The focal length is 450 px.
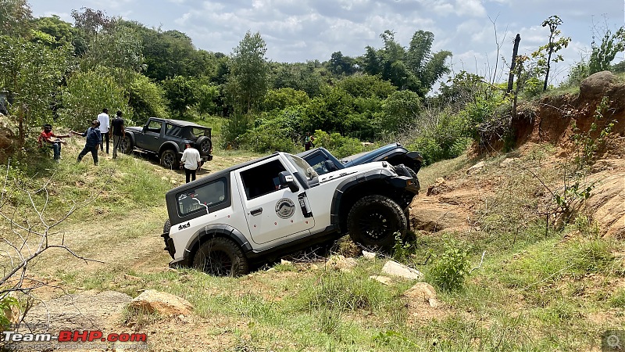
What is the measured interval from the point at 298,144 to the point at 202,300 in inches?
964

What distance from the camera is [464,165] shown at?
39.0 ft

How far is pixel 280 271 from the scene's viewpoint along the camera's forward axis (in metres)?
6.41

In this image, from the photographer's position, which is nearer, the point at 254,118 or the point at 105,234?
the point at 105,234

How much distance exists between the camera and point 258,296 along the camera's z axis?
5125 mm

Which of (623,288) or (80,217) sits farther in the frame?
(80,217)

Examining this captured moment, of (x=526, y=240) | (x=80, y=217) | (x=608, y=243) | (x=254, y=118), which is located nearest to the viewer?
(x=608, y=243)

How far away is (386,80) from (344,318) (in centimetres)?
5033

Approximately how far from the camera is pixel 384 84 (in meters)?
42.0

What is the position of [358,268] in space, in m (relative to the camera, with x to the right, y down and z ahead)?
(0.61, 1.24, 5.98)

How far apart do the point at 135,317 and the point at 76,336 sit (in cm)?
49

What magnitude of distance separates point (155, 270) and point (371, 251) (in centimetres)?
367

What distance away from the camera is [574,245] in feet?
18.2

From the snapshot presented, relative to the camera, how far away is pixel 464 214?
7793 millimetres

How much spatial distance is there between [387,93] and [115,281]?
36464mm

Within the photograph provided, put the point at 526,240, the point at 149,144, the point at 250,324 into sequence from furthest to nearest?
the point at 149,144
the point at 526,240
the point at 250,324

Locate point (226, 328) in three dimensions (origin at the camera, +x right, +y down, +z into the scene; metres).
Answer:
(-0.74, 1.31, 3.84)

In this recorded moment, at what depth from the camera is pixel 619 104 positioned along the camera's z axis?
8.33 m

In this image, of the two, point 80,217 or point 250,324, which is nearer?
point 250,324

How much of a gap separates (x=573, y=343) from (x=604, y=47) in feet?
30.0

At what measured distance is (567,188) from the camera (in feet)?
22.5

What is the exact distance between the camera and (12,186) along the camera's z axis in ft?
33.1

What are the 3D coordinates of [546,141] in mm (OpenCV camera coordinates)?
(5146, -747, 9812)
